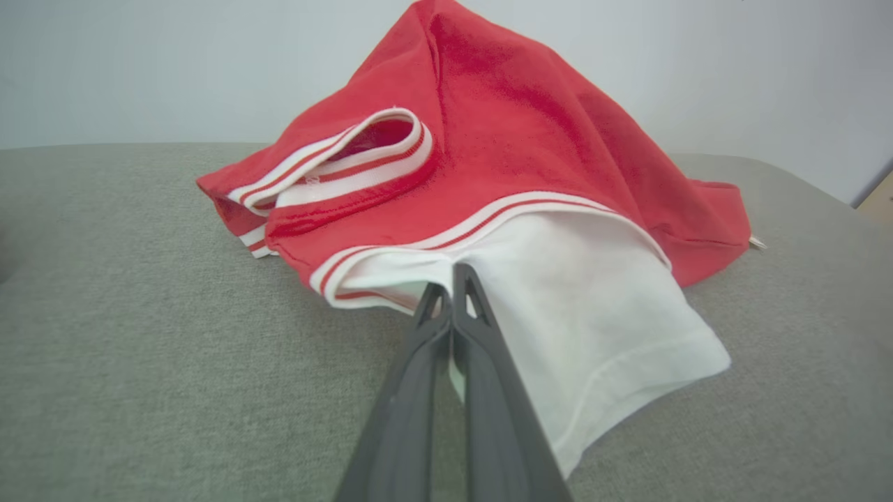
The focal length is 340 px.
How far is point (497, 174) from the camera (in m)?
0.164
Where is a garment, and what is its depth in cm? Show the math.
Location: (469, 159)
Edge pixels: (325, 98), (715, 372)
Size in pixels = sqrt((715 - 325)^2 + (372 - 98)^2) = 477 px
True size ≈ 21.8 cm
Distance from the camera = focal length * true size / size in pixels = 340 * 21.8 / 477 = 15.5 cm
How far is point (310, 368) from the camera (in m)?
0.152
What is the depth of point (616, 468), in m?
0.144
